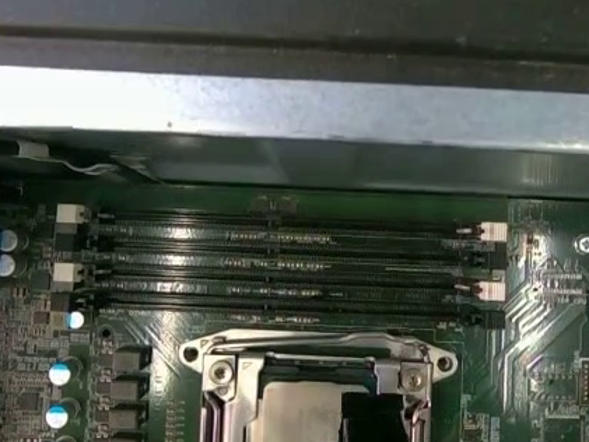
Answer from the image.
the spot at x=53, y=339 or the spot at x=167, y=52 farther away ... spot at x=53, y=339
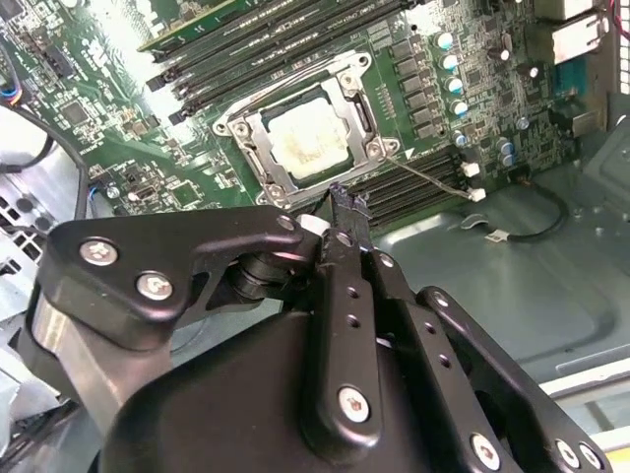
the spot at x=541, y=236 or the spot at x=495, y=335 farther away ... spot at x=541, y=236
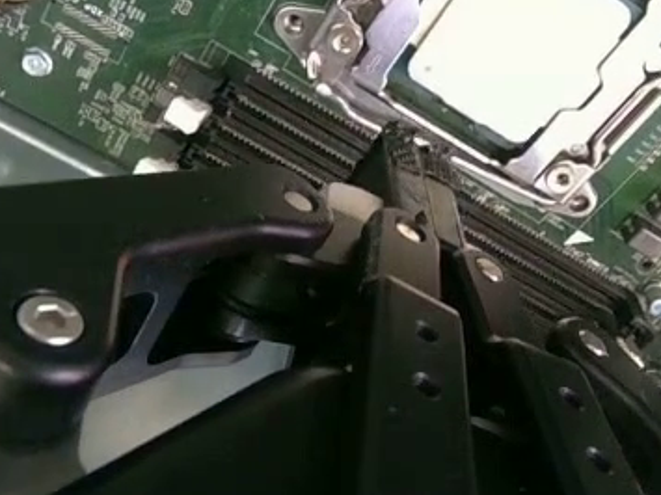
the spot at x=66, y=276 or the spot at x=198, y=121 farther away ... spot at x=198, y=121
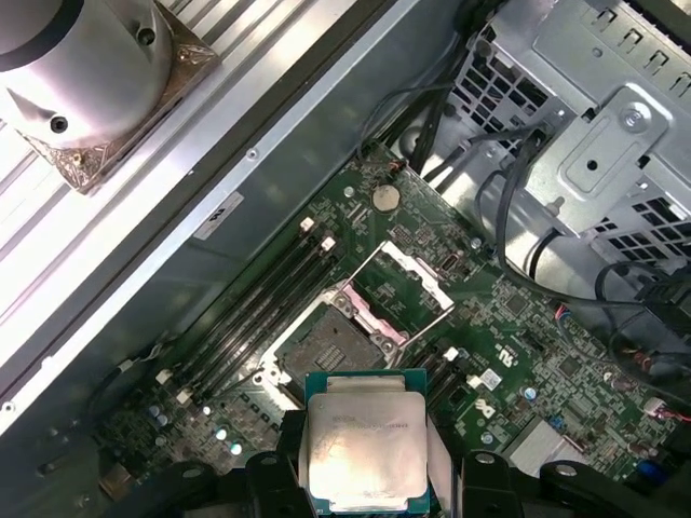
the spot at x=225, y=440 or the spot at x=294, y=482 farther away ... spot at x=225, y=440
